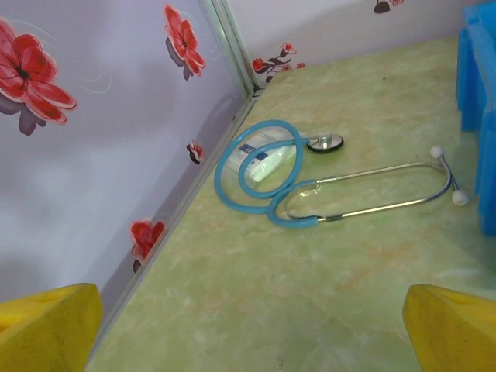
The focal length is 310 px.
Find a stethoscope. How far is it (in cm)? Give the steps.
Pixel: (322, 143)
Endpoints: (217, 162), (465, 204)
Apparent span = sqrt((465 - 217)^2 + (204 - 162)^2) = 252 px
Actual span ≈ 28.0 cm
Distance = focal length * actual span / apparent span = 310 * 28.0 / 252 = 34.4 cm
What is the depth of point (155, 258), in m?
0.386
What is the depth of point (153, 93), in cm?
46.1
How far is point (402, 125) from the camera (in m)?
0.366
